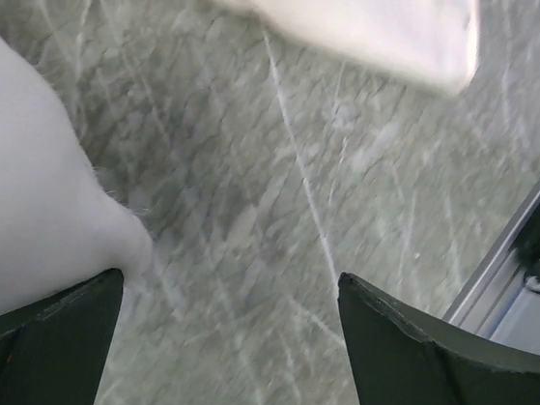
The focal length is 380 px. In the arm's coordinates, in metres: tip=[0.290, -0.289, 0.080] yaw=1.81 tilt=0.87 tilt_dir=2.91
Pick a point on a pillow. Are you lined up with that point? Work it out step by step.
Pillow: at (29, 226)
Going straight down, the gripper lands at: (177, 251)
Error right in the image: about -0.067 m
Error up in the image: about 0.025 m
Image right, in the arm's axes = (cos(yaw), sin(yaw)) = (cos(1.81), sin(1.81)) = (-0.237, 0.972)
Image up, in the arm's axes = (-sin(yaw), cos(yaw)) = (-0.972, -0.237)
Move = error right * image right + error up * image up = -0.067 * (-0.237, 0.972) + 0.025 * (-0.972, -0.237) = (-0.008, -0.071) m
Goal = tip + move = (0.290, -0.289) + (-0.008, -0.071) = (0.282, -0.360) m
Distance to move = sqrt((-0.008)^2 + (-0.071)^2) = 0.071 m
Lined up (within 0.02 m)? 0.071 >= 0.02, so no
